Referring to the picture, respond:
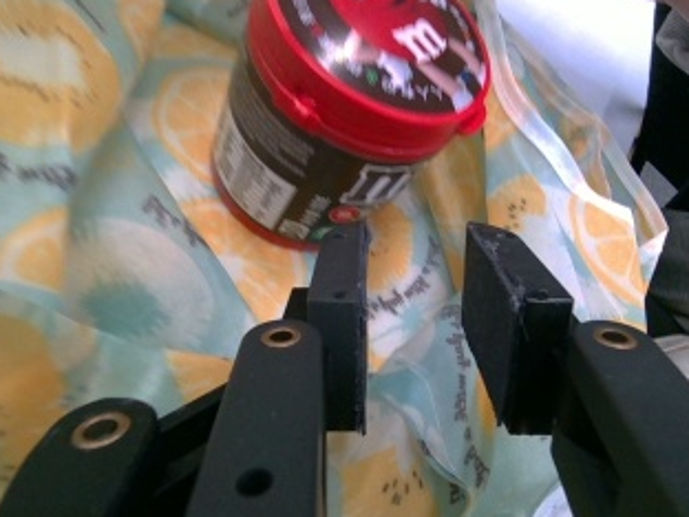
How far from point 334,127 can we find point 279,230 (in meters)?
0.053

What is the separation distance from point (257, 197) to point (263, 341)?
0.082 m

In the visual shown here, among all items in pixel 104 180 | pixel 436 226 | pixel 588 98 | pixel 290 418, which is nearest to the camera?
pixel 290 418

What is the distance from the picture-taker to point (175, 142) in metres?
0.163

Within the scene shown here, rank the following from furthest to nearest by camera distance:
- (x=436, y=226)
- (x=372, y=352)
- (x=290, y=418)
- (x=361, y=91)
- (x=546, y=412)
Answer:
1. (x=436, y=226)
2. (x=372, y=352)
3. (x=361, y=91)
4. (x=546, y=412)
5. (x=290, y=418)

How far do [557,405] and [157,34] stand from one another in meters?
0.179

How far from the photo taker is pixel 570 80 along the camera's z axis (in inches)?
11.67

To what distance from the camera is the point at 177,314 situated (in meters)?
0.135

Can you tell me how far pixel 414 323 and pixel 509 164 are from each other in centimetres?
7.1

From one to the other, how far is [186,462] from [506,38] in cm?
22.4

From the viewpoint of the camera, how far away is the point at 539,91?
0.219 m

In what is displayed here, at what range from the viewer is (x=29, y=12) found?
0.400 feet

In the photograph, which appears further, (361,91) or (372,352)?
(372,352)

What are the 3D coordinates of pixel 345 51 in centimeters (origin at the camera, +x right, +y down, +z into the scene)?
(0.0, -4.7, 10.8)

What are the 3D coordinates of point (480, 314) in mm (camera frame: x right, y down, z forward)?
(27, 11, 95)

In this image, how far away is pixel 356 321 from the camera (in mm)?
78

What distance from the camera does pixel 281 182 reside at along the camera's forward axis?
0.137 metres

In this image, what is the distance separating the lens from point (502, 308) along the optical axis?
8.3 cm

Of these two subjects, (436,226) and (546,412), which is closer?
(546,412)

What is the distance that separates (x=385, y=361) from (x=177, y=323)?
2.62 inches

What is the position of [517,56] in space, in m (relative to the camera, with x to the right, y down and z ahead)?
(0.081, -0.094, 0.219)

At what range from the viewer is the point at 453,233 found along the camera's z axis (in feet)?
0.627

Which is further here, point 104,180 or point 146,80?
point 146,80
